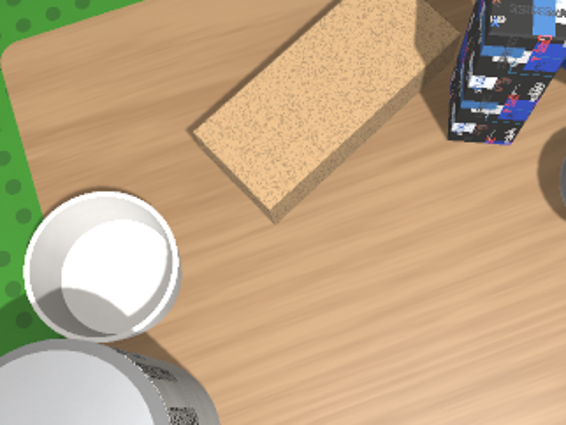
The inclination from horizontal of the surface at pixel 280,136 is 0 deg.
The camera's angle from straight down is 15 deg.
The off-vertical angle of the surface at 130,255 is 90 deg.
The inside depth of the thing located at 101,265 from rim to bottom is 0.028m.
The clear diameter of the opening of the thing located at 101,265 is 0.061m.
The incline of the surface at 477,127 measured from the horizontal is 90 deg.
